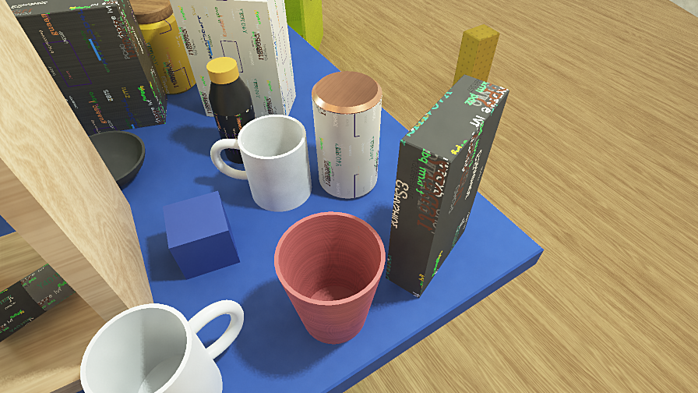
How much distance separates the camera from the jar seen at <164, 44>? The camera is 21.2 in from the jar seen at <164, 44>.
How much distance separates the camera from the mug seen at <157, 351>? The camera is 13.0 in from the mug seen at <157, 351>.
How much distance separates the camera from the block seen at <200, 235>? The camera is 14.5 in from the block seen at <200, 235>.
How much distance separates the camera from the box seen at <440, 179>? The camera is 10.6 in from the box seen at <440, 179>.
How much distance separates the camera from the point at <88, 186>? The camera is 12.5 in from the point at <88, 186>.
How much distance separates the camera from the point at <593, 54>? The camera is 87.9 in from the point at <593, 54>.
